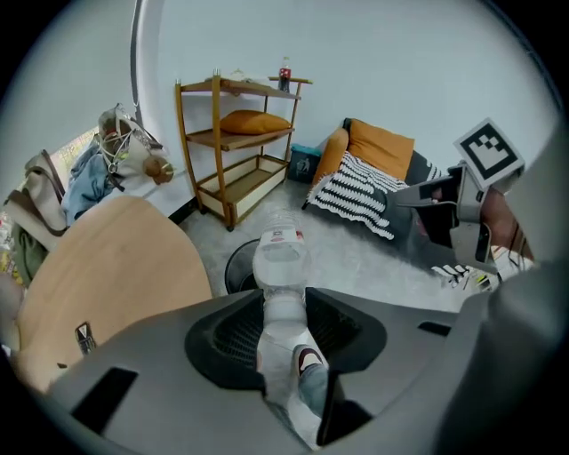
[request] What's the range from the camera to the bin near (232, 267)?
[reply] The distance from the camera to the bin near (232, 267) comes out to 14.8 inches.
[request] The point at (359, 179) — depth?
[reply] From the lens, the point at (359, 179) is about 25.7 inches away.
[request] Taking the point at (337, 314) as the closer one, how much farther is the point at (278, 268)?
[reply] Relative to the point at (337, 314), the point at (278, 268) is further back by 1.6 inches.
[request] Please report the distance between the lens and the point at (316, 114).
[reply] The camera is separated from the point at (316, 114) by 36.9 inches.
[request] What's the camera's distance to the point at (340, 144)?
[reply] The distance between the lens and the point at (340, 144) is 21.6 inches.
[request] Say the depth of the point at (246, 173).
[reply] The range from the camera to the point at (246, 173) is 42.2 inches.
[request] Depth reading at the point at (252, 164)?
[reply] Looking through the camera, the point at (252, 164) is about 42.4 inches away.
